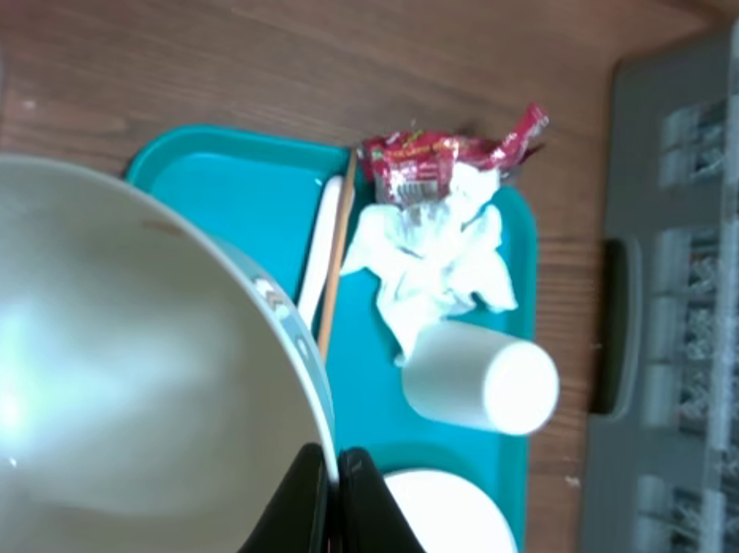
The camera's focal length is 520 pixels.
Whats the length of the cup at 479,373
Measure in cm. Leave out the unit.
9.9
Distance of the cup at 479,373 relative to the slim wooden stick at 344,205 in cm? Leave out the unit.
13.8
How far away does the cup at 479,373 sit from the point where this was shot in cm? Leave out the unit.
30.8
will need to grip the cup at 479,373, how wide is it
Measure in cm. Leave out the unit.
6.3
